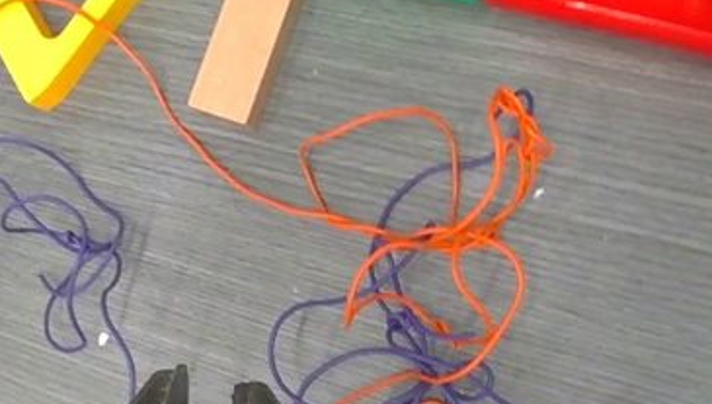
> How far does the spot at [484, 317] lie from the point of view of this shot? Answer in cm.
29.9 centimetres
> How far does the spot at [205, 12] lie from the point of view of this shot? Answer in cm.
33.9 centimetres
> How far does the spot at [2, 162] lie from the point of view of this shot? Answer in cm.
34.8 centimetres
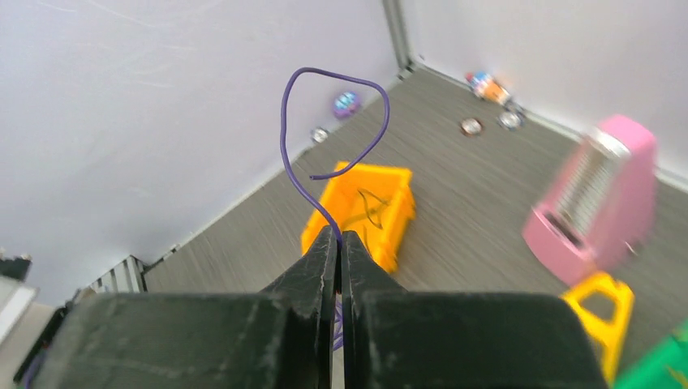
> How far does the spot at [264, 28] lie from the point of view of this shot? Answer in cm.
60.6 centimetres
> How far does the spot at [249, 308] lie from the point of view of this shot? Answer in cm.
3.4 centimetres
> How far does the spot at [363, 77] lie from the point of view of this shot? Answer in cm.
78.1 centimetres
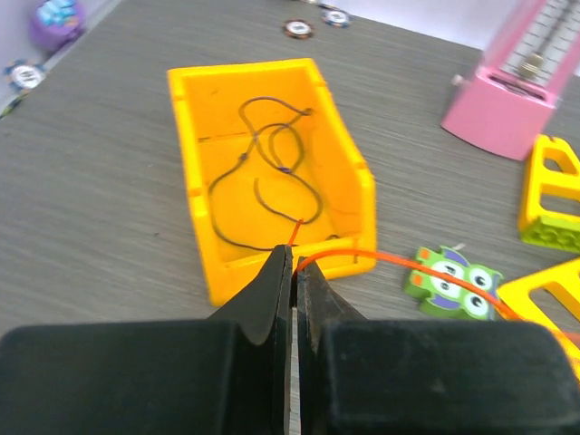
> How far does the spot at [449, 337] lie from the point of view of this shot? Answer in cm.
3.4 centimetres
> How far does the spot at [432, 110] lie from the point of view of this shot? Answer in cm.
43.3 centimetres
> How far does the spot at [420, 74] lie from the point of view of this shot? Answer in cm.
46.8 centimetres
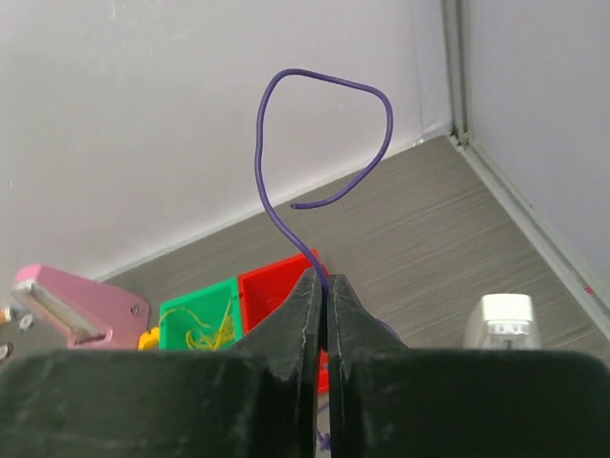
> How far does the spot at [263, 126] lie from the point of view of this shot? Answer in cm.
69.3 centimetres
> How far does the spot at [18, 81] lie from the point of view of this shot? Answer in cm.
57.1 centimetres
> How far does the spot at [495, 47] lie from the point of view of this shot? Answer in cm.
55.6 centimetres
